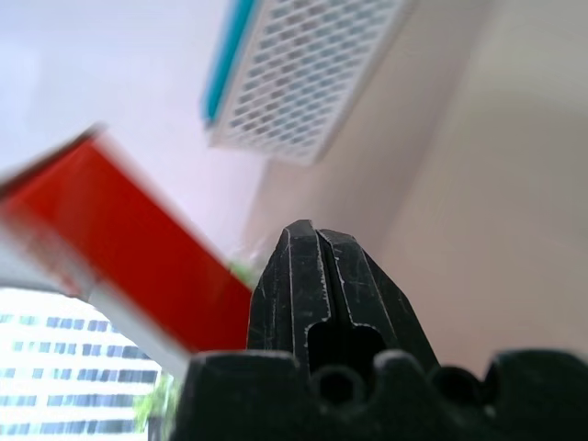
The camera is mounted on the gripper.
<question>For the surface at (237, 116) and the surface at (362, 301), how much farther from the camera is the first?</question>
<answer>roughly 24.8 cm</answer>
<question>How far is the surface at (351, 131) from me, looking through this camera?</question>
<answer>roughly 35.0 cm</answer>
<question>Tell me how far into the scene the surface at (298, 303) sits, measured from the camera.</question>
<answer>roughly 6.5 cm</answer>
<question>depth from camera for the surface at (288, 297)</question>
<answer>roughly 6.8 cm</answer>
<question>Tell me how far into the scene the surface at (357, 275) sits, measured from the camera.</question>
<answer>roughly 7.2 cm</answer>
